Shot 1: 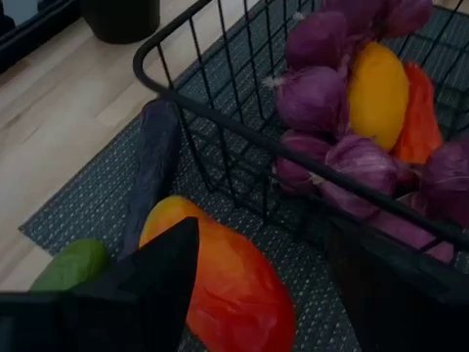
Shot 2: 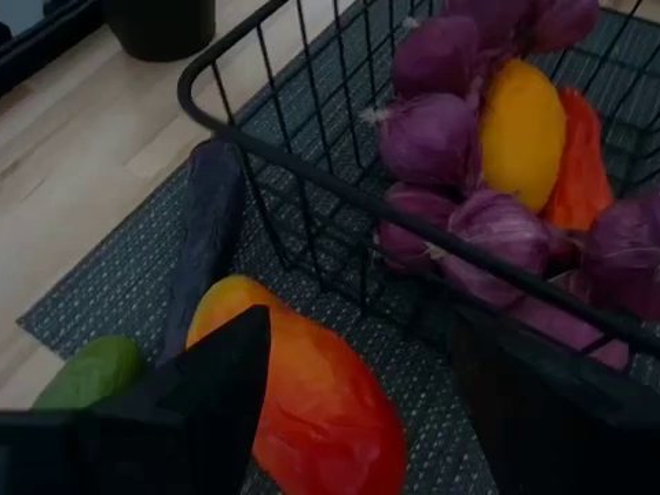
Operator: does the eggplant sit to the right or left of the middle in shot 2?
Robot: left
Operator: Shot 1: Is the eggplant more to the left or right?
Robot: left
